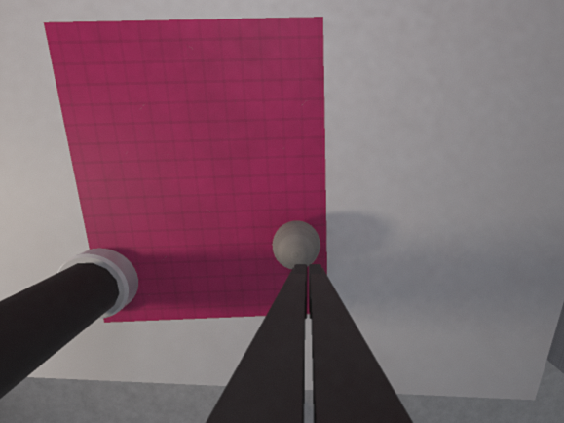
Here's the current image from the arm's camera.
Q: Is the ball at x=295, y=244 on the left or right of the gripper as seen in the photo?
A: That's left.
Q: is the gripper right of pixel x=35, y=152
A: Yes
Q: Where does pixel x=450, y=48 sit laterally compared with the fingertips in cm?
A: From here, 16.9 cm to the right.
